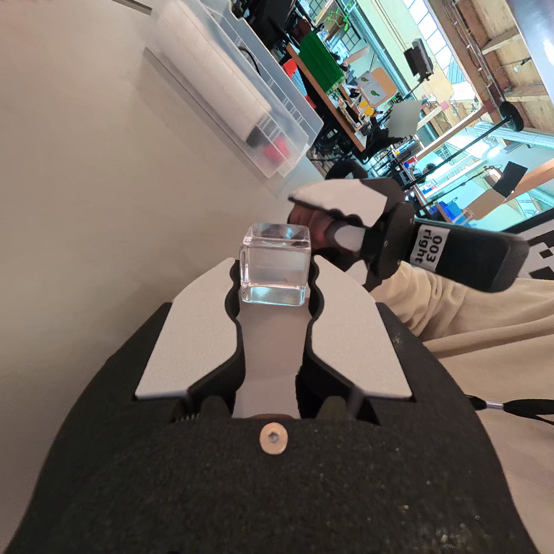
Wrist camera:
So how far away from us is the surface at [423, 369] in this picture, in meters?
0.067 m from the camera.
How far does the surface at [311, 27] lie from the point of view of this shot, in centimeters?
Close to 439.7 cm.
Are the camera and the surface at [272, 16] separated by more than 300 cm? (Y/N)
N
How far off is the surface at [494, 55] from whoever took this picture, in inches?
It's roughly 176.9 in from the lens.
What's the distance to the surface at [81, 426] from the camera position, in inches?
It's roughly 2.1 in from the lens.
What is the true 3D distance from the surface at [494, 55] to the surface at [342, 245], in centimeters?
Around 731.1 cm.
